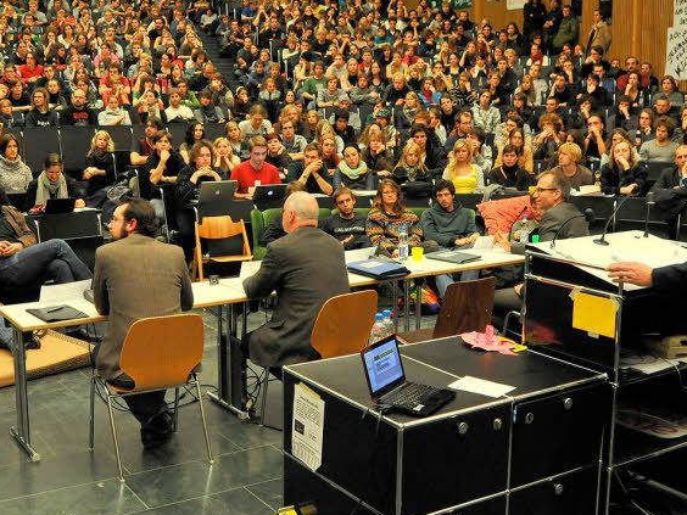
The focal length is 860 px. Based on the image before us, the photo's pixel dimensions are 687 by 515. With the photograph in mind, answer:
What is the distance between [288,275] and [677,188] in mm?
5951

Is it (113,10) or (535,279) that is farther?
(113,10)

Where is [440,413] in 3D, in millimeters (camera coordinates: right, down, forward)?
(322, 528, 3026)

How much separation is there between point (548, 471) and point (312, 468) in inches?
34.1

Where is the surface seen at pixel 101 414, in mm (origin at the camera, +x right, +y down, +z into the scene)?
(-1425, 931, 5005)

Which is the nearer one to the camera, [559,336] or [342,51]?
[559,336]

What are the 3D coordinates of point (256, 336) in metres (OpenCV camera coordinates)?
(-0.47, 0.42, 4.60)

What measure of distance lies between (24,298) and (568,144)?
17.5ft

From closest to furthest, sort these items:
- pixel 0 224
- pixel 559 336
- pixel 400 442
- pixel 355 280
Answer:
1. pixel 400 442
2. pixel 559 336
3. pixel 355 280
4. pixel 0 224

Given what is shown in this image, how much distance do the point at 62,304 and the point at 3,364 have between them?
125cm

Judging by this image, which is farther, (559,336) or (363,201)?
(363,201)

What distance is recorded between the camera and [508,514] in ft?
10.7

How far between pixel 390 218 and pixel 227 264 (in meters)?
1.83

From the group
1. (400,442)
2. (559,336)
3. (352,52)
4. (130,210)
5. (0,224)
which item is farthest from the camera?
(352,52)

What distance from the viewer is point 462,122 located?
10.7 m

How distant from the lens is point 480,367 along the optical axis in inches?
141

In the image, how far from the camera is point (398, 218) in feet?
22.0

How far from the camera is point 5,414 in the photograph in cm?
488

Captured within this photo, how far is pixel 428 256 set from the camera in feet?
19.9

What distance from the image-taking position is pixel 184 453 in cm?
446

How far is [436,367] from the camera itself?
3579 millimetres

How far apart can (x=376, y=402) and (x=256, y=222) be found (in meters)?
4.55

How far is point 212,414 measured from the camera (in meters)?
5.02
